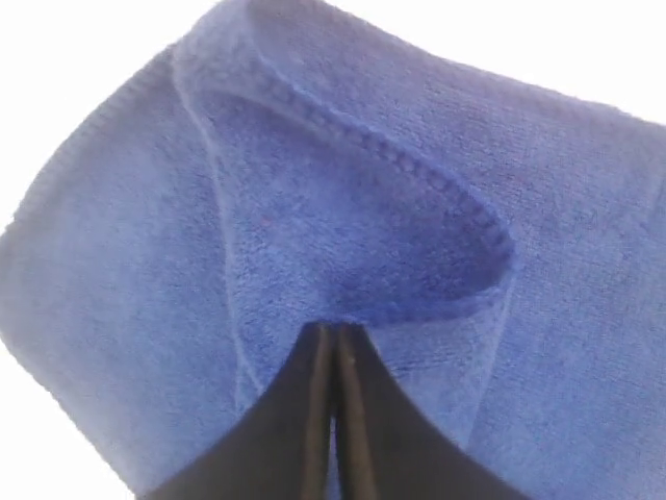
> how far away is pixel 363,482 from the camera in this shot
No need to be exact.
Roughly 0.06 meters.
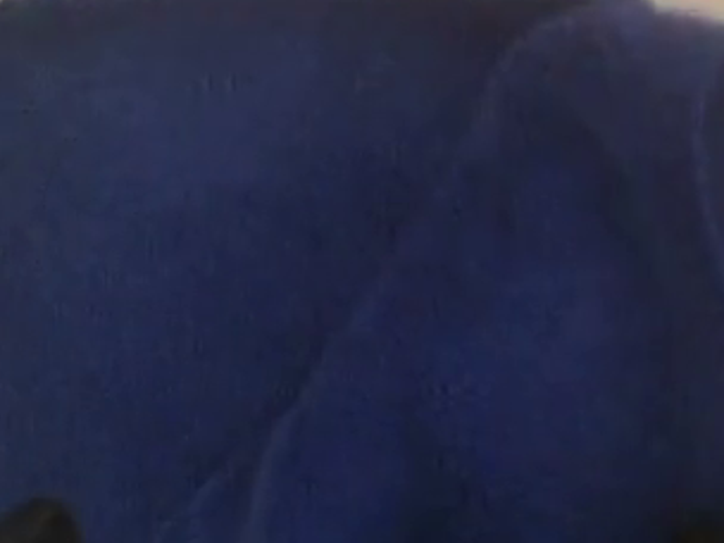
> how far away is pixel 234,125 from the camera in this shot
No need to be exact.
Roughly 0.20 meters.
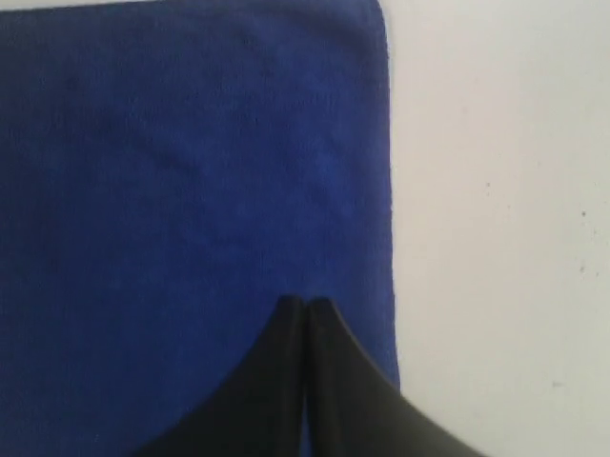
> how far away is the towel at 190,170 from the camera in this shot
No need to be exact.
Roughly 0.22 meters.
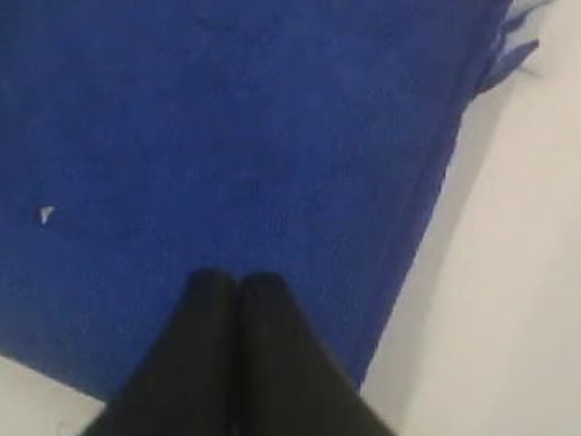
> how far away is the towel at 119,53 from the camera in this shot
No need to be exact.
Roughly 0.23 meters.
